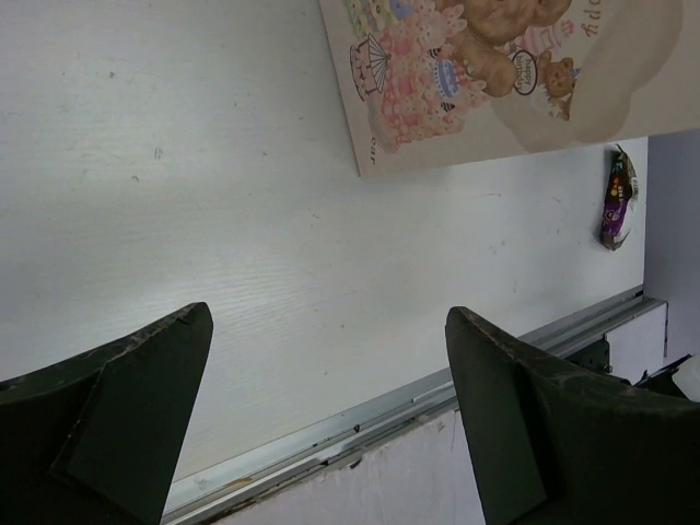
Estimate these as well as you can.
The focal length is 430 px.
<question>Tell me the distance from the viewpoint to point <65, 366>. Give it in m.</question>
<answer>Approximately 0.090 m</answer>
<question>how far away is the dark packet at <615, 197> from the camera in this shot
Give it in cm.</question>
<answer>Approximately 52.4 cm</answer>
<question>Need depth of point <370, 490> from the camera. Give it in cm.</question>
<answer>Approximately 36.5 cm</answer>
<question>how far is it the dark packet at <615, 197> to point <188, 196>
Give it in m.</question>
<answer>Approximately 0.507 m</answer>
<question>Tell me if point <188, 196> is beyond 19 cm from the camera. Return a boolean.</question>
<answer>True</answer>
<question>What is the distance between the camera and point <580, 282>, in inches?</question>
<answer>Approximately 20.7 in</answer>
